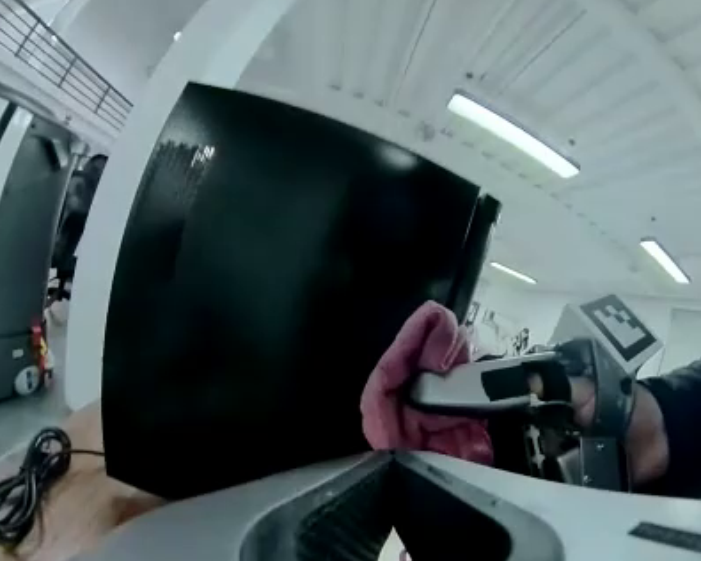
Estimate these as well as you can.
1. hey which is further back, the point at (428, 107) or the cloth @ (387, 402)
Of the point at (428, 107) and the cloth @ (387, 402), the more remote from the camera is the point at (428, 107).
